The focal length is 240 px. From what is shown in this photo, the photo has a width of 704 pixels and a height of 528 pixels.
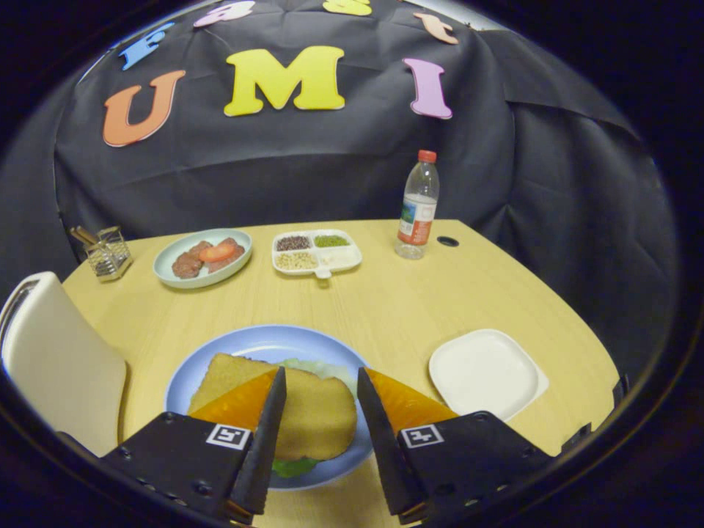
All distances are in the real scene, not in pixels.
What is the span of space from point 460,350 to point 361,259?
0.249 m

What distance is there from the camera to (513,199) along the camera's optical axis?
2.544 feet

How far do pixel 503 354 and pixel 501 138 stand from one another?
921 mm

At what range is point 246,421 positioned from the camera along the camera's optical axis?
0.229 feet

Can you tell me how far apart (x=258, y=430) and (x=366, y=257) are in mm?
414

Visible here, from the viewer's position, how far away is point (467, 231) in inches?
25.33

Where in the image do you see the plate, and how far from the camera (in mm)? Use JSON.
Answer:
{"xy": [265, 345], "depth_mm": 239}

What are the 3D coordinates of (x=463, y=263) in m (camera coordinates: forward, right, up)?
(0.465, 0.238, 0.002)

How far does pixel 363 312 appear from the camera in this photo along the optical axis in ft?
1.057

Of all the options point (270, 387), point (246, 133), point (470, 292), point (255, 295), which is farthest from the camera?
point (246, 133)

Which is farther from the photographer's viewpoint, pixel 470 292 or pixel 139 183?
pixel 139 183

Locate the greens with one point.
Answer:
(295, 466)

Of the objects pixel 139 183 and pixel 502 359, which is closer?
pixel 502 359

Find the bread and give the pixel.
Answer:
[294, 410]

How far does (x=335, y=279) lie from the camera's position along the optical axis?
15.26 inches

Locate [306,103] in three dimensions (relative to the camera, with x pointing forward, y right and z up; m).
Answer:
(0.532, -0.120, 0.549)

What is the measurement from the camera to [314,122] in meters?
0.574

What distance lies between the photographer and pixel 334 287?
36.8 cm

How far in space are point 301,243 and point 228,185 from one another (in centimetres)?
35.6

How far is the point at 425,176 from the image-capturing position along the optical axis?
378 mm
